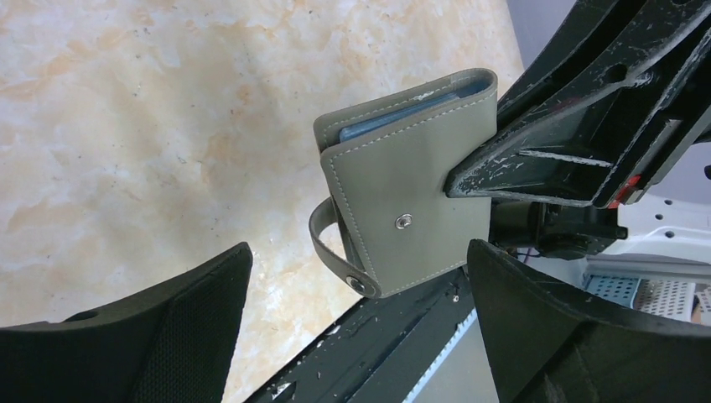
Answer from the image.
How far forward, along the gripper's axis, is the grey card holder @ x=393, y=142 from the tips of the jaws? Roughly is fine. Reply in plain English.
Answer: In the gripper's forward direction, the gap from the tips to the grey card holder measures 25 millimeters.
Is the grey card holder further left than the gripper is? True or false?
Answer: False.
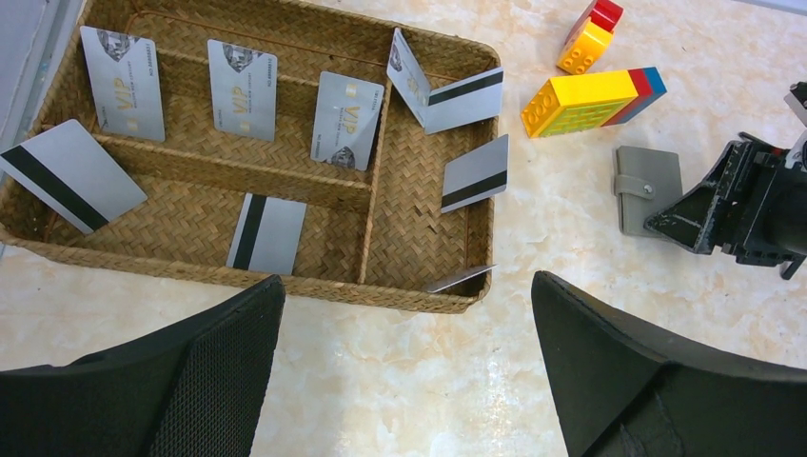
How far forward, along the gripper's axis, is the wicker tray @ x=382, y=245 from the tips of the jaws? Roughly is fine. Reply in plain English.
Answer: In the gripper's forward direction, the gap from the tips to the wicker tray measures 152 millimeters.
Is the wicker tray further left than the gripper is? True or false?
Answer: True.
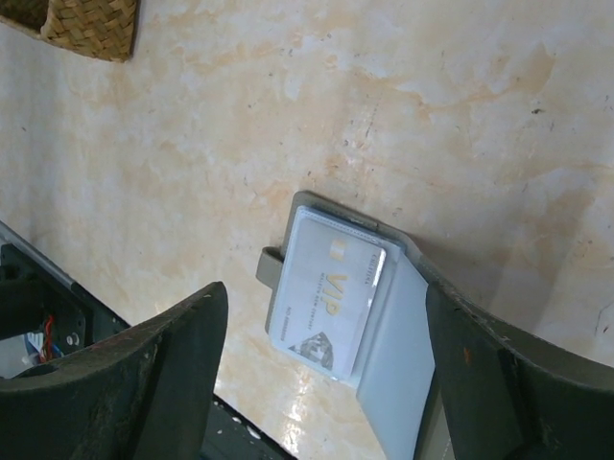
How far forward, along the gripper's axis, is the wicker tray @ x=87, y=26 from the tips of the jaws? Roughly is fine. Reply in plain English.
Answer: In the gripper's forward direction, the gap from the tips to the wicker tray measures 220 millimeters.
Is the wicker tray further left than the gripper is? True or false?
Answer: True.
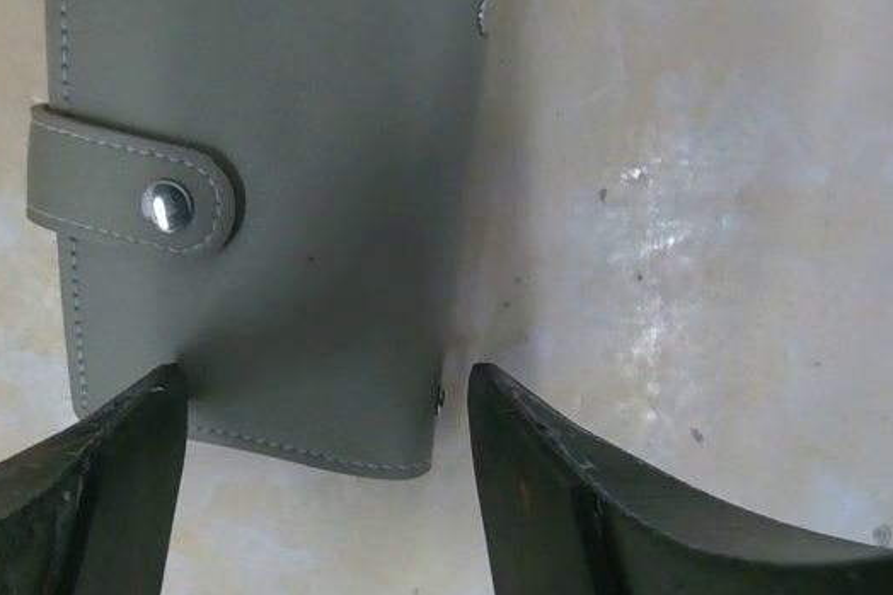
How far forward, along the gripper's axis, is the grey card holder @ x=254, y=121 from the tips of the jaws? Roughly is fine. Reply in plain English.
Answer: In the gripper's forward direction, the gap from the tips to the grey card holder measures 24 millimeters.
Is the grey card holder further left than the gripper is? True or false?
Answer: True.
